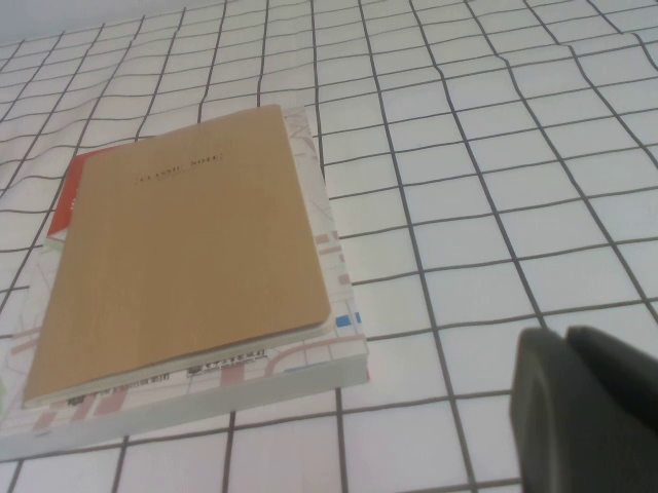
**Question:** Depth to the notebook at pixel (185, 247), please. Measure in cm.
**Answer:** Depth: 33.4 cm.

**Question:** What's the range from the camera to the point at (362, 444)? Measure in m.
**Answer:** It's 0.253 m away.

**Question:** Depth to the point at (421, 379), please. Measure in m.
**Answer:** The camera is 0.270 m from the point at (421, 379).

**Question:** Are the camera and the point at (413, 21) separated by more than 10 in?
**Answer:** Yes

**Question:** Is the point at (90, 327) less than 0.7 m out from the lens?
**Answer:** Yes

